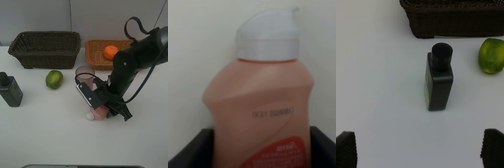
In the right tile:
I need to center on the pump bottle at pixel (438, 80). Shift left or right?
That's right.
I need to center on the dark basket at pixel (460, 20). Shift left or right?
That's right.
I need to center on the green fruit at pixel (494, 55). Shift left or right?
That's right.
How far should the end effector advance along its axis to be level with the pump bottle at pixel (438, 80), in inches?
8.2 in more.
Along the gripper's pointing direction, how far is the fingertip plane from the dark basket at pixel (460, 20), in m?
Still 0.395 m.
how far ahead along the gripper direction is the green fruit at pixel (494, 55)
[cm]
Around 32.0 cm to go.
